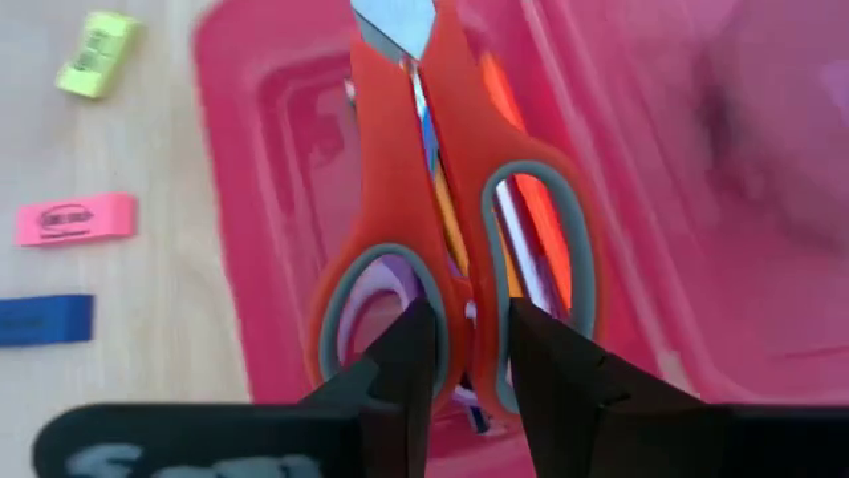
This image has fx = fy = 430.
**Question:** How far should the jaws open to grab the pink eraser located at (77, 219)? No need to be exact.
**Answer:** approximately 20 millimetres

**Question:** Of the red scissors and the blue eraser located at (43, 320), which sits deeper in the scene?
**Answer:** the blue eraser

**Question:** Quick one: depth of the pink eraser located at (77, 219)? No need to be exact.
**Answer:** approximately 196 millimetres

